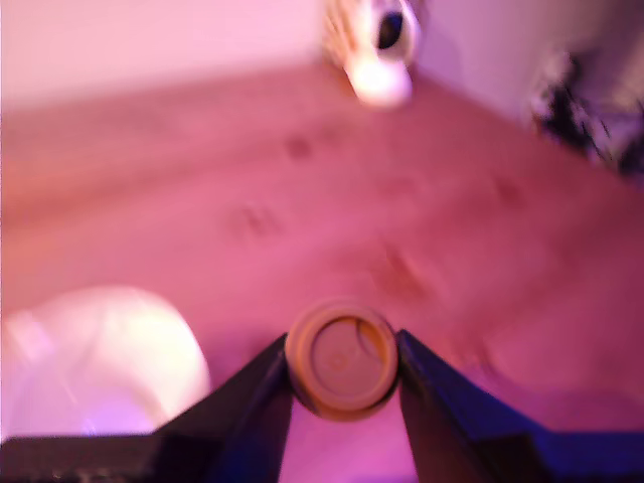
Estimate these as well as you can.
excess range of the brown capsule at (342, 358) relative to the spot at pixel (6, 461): 2.1 inches.
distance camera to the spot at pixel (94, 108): 20.7 inches.
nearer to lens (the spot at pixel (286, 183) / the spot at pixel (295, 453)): The spot at pixel (295, 453).
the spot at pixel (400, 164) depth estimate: 19.8 inches.
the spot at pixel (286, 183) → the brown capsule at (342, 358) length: 14.1 inches.
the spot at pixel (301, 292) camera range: 13.6 inches.
